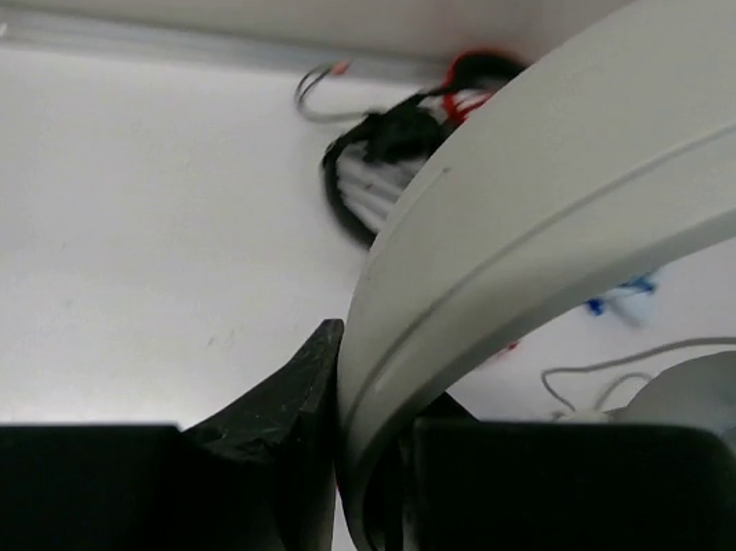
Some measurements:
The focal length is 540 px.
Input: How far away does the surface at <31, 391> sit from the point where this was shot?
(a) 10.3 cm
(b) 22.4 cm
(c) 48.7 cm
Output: (c)
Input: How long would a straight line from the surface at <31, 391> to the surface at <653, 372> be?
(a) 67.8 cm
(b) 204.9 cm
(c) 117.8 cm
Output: (a)
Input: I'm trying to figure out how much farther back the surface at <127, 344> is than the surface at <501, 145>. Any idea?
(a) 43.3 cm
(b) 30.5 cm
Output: (a)
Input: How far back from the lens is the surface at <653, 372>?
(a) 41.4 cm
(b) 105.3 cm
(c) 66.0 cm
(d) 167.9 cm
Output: (c)
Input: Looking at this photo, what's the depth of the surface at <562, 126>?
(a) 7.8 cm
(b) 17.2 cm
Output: (a)
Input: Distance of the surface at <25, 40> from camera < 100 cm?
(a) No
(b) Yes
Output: (b)
